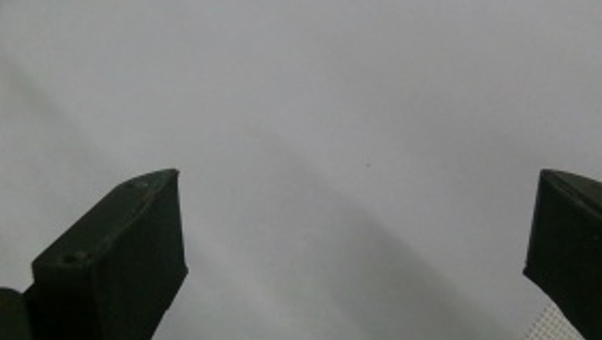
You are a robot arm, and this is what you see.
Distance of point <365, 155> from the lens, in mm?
163 mm.

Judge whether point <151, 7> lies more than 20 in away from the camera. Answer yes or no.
No.

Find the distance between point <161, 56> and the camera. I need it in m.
0.192 m.

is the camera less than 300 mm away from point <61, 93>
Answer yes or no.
Yes.

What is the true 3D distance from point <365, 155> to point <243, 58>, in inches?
2.6 in.

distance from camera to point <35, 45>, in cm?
20.2 cm.

